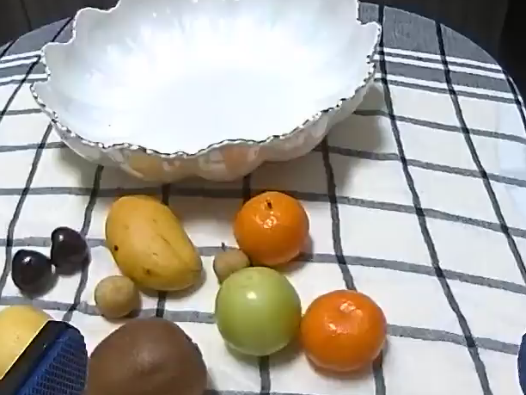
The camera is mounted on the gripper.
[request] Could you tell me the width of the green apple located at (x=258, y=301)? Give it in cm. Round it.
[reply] roughly 5 centimetres
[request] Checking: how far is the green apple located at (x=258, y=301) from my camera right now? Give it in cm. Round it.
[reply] The camera is 27 centimetres from the green apple located at (x=258, y=301).
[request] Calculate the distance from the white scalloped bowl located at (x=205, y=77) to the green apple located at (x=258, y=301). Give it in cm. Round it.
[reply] 27 centimetres or so.
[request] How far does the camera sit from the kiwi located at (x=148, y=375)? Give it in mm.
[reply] It's roughly 228 millimetres from the lens.
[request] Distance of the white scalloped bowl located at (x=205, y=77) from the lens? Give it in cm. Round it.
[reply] 48 centimetres from the camera.
